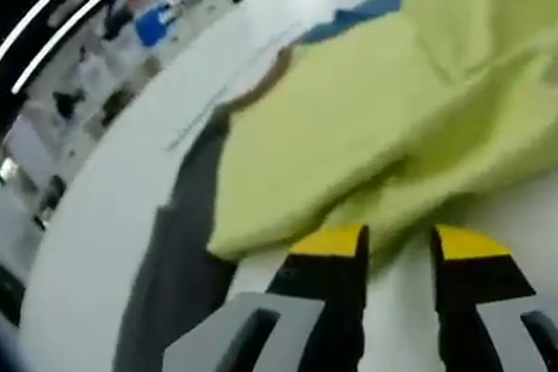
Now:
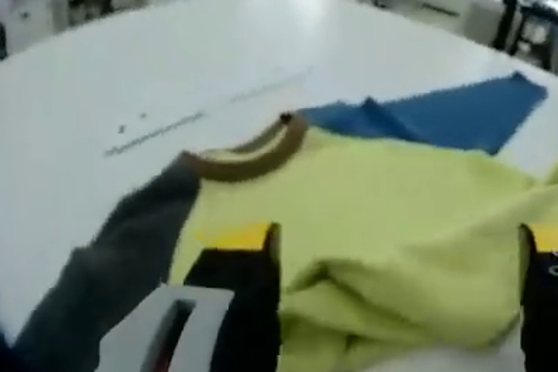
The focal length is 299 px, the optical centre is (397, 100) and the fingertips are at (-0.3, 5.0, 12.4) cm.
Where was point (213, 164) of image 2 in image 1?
[234, 102]
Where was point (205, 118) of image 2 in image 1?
[227, 90]
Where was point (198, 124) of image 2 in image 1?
[224, 94]
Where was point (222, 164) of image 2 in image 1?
[240, 99]
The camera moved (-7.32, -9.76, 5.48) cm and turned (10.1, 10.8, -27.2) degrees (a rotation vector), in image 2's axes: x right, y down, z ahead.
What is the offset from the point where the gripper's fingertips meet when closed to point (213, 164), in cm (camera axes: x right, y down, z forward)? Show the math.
Same point in image 1: (234, 102)
Lens distortion: too large to triangulate
Depth ≈ 20.4 cm
Right of the camera ≈ -14.8 cm
Down from the camera ≈ 5.2 cm
Offset = (right, down, depth) - fingertips = (-14.8, 5.2, 20.4) - (-0.3, 5.0, 12.4) = (-14.5, 0.2, 8.0) cm
If I closed now, would that point be between the fingertips? no
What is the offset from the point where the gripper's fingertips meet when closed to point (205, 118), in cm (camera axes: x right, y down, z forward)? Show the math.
Same point in image 1: (227, 90)
Lens distortion: too large to triangulate
Depth ≈ 27.1 cm
Right of the camera ≈ -20.5 cm
Down from the camera ≈ 2.0 cm
Offset = (right, down, depth) - fingertips = (-20.5, 2.0, 27.1) - (-0.3, 5.0, 12.4) = (-20.2, -3.0, 14.7) cm
If I closed now, would that point be between the fingertips? no
